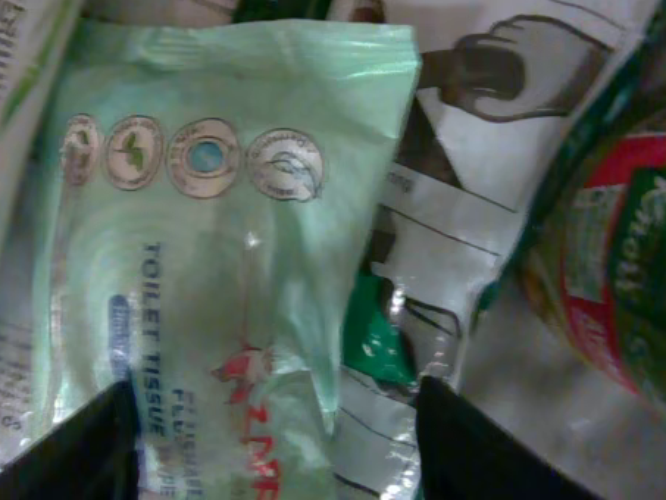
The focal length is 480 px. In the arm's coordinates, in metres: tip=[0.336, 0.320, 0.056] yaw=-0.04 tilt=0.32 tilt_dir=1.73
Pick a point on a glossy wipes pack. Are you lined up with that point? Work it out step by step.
Glossy wipes pack: at (224, 127)
Going straight down, the gripper lands at: (274, 404)
Error right in the picture ≈ -0.009 m
Error up in the picture ≈ 0.054 m
Picture right, in the arm's axes = (cos(yaw), sin(yaw)) = (cos(-0.04), sin(-0.04)) = (0.999, -0.040)
Picture up, in the arm's axes = (-sin(yaw), cos(yaw)) = (0.040, 0.999)
Move = error right × picture right + error up × picture up = -0.009 × (0.999, -0.040) + 0.054 × (0.040, 0.999) = (-0.007, 0.054) m
New position = tip + move = (0.336, 0.320) + (-0.007, 0.054) = (0.329, 0.374) m
Length of the move = √((-0.007)² + 0.054²) = 0.054 m
Lined up (within 0.02 m)? 0.054 ≥ 0.02, so no
